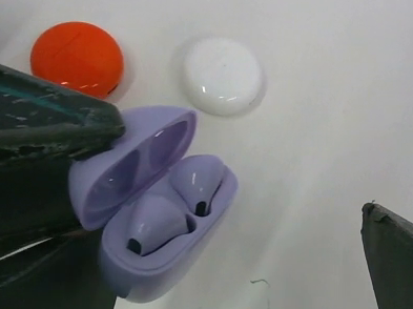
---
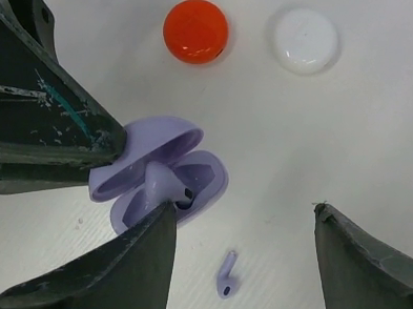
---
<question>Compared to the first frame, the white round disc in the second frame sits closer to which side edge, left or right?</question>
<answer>right</answer>
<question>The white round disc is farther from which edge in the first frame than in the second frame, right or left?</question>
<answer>right</answer>
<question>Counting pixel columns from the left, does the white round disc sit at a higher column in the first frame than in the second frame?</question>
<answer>no</answer>
